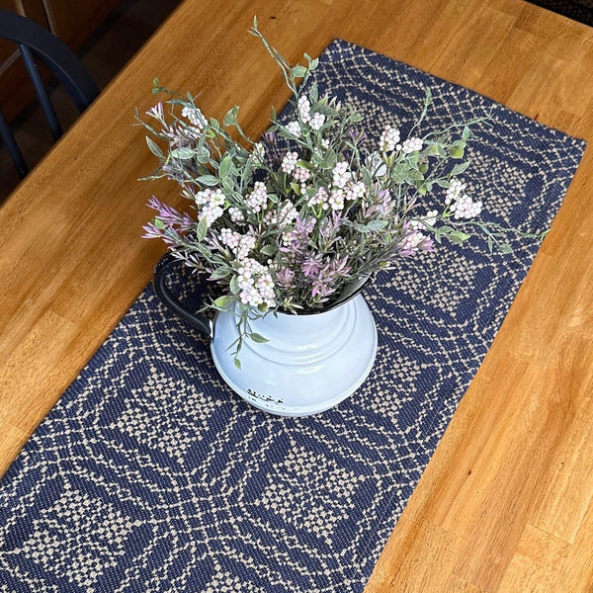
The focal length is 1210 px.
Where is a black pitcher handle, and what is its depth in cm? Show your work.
Pixel: (174, 299)
Edges: (156, 263), (211, 339)
Apparent span = √((211 − 156)² + (339 − 263)²) = 94 px
Physical span ≈ 9.2 cm
Distance from the camera = focal length × physical span / apparent span = 1210 × 9.2 / 94 = 118.4 cm
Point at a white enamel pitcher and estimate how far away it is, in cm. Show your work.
Pixel: (288, 353)
Edges: (157, 296), (369, 371)
Apparent span = √((369 − 157)² + (371 − 296)²) = 225 px
Physical span ≈ 21.8 cm
Distance from the camera = focal length × physical span / apparent span = 1210 × 21.8 / 225 = 117.2 cm
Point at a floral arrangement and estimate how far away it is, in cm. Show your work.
Pixel: (305, 199)
Edges: (151, 199), (531, 234)
Apparent span = √((531 − 151)² + (234 − 199)²) = 382 px
Physical span ≈ 32.5 cm
Distance from the camera = focal length × physical span / apparent span = 1210 × 32.5 / 382 = 102.9 cm
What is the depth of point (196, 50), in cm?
146.7
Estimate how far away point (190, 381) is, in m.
1.253
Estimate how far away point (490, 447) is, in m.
1.231
